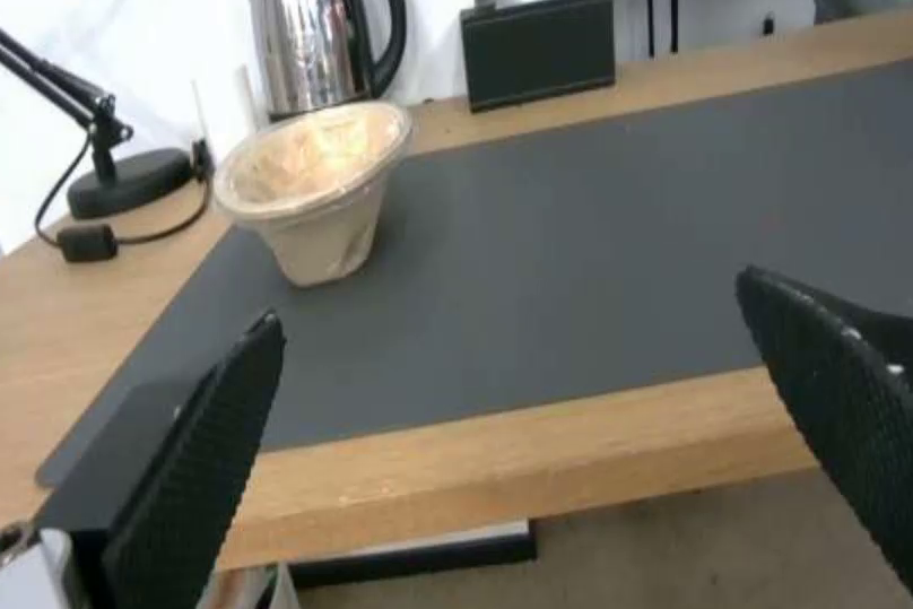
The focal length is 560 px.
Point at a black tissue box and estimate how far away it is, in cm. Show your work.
Position in the image: (546, 49)
Edges: (465, 62), (612, 33)
Size in pixels = √((612 - 465)² + (62 - 33)²) = 150 px
True size ≈ 19.5 cm
Distance = focal length · true size / size in pixels = 560 · 19.5 / 150 = 72.8 cm
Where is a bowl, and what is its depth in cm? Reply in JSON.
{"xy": [301, 162], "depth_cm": 48.4}
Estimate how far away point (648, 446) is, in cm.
22.0
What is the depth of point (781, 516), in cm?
117.5
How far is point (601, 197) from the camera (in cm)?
43.5
